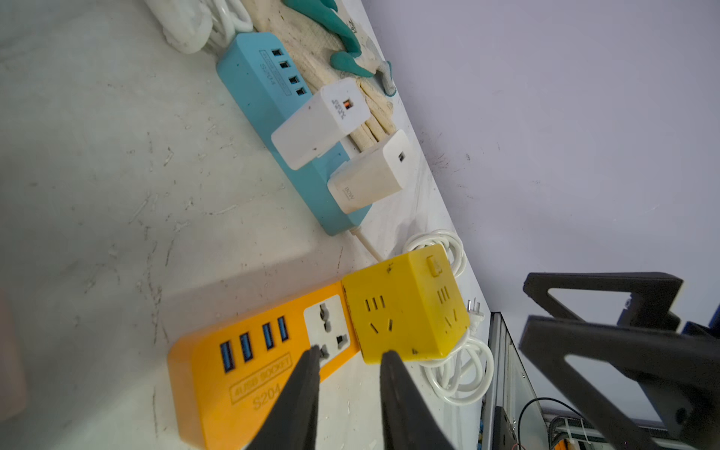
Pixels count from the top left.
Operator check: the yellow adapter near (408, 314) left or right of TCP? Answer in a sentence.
The lateral correction needed for the yellow adapter near (408, 314) is to the right.
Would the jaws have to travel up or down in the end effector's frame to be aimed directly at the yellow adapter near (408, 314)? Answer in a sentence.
In the gripper's own frame, pointing straight at the yellow adapter near (408, 314) requires the gripper to move down.
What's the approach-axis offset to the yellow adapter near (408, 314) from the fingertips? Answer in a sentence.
The approach depth from the fingertips to the yellow adapter near (408, 314) is about 5.0cm.
